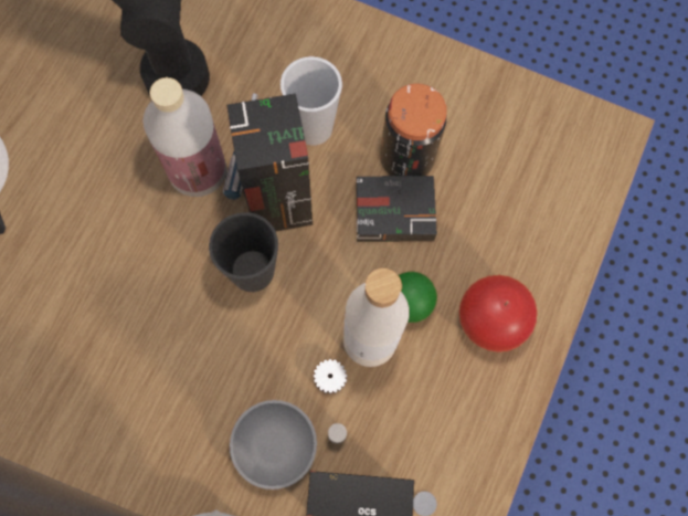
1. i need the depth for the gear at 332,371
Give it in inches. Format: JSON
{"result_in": 33.2}
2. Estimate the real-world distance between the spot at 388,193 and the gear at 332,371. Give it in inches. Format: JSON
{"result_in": 8.3}
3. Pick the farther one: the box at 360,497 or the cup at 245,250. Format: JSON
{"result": "cup"}
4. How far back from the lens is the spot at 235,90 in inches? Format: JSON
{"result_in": 37.8}
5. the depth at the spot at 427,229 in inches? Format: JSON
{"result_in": 34.7}
